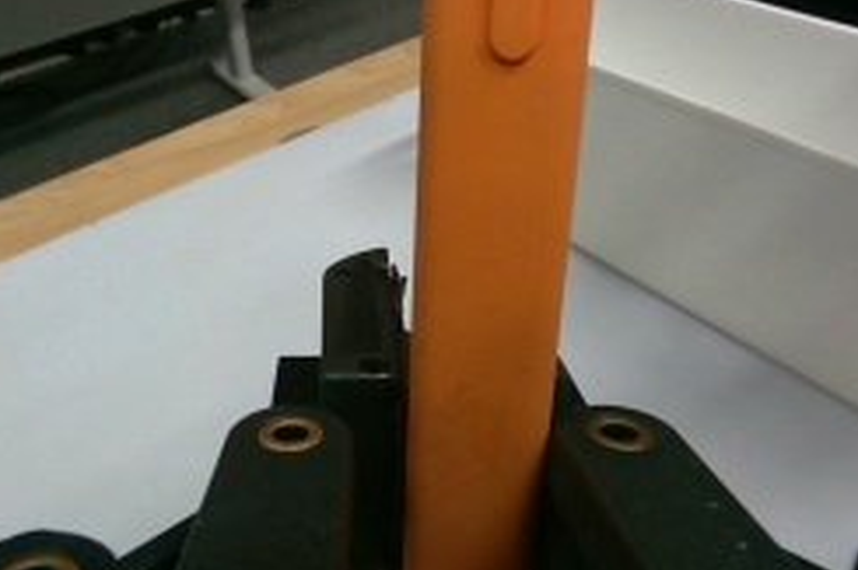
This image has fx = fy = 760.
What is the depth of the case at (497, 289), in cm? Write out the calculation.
Physical size ≈ 1.4 cm
Opposite edges: (415, 286), (562, 292)
Size in the image = √((562 − 415)² + (292 − 286)²) = 147 px
Depth = focal length × physical size ÷ size in the image = 760 × 1.4 ÷ 147 = 7.2 cm
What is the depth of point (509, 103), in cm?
6.5
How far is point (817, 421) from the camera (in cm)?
27.2
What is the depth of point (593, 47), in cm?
39.4
